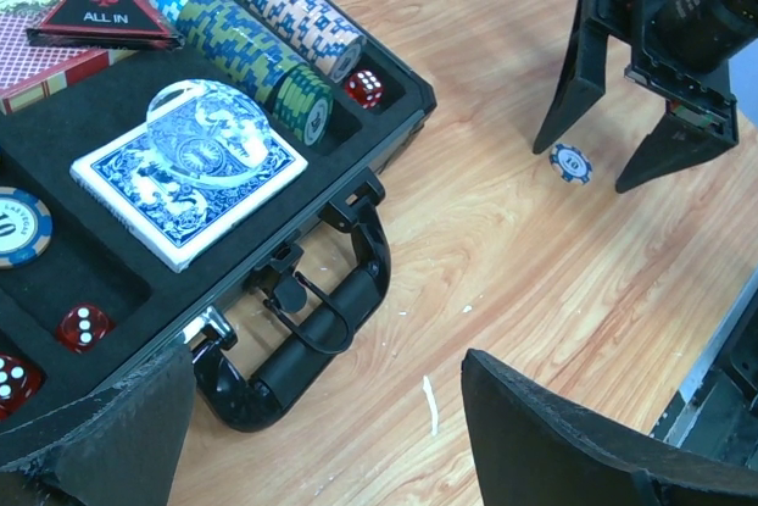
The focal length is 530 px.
Prompt: How much approach distance remains between the fingertips and the handle at (249,402)?
Response: around 3.4 cm

Prompt: Is the handle at (249,402) left or right of the robot hand?
Response: left

